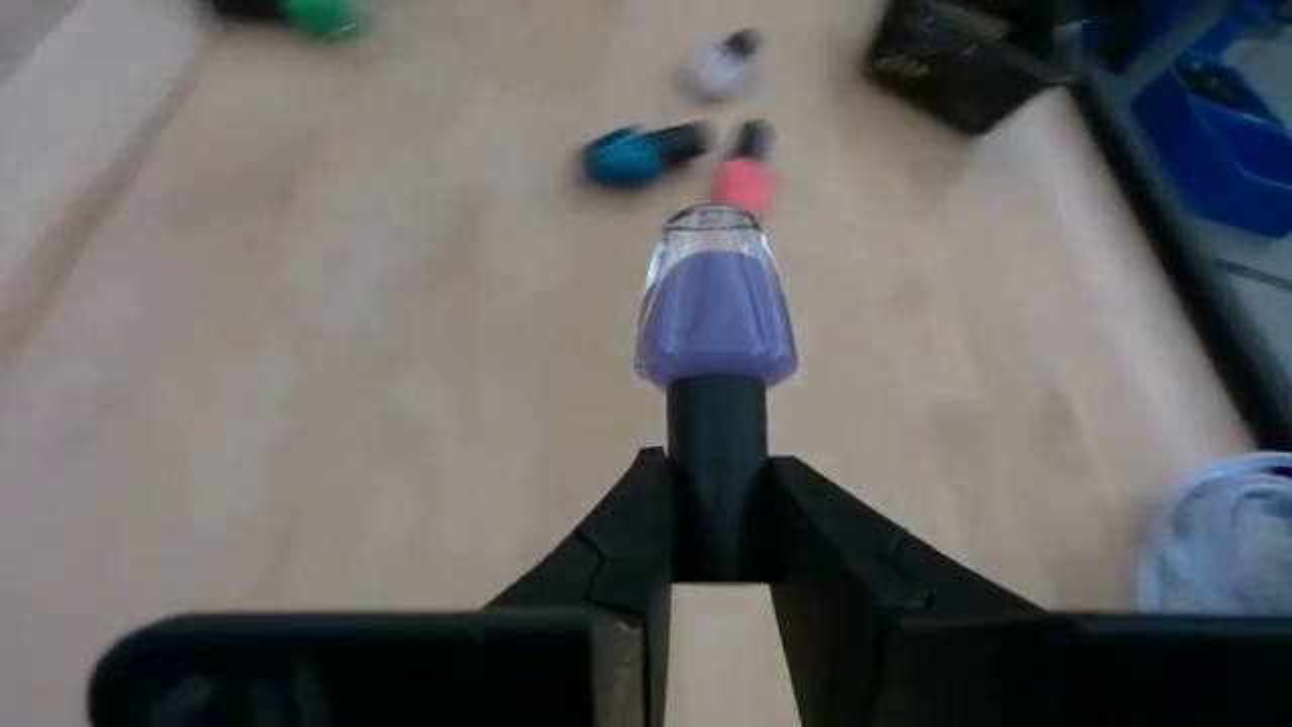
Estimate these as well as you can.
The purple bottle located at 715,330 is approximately 0.02m in width.
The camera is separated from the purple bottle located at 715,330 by 0.10m.
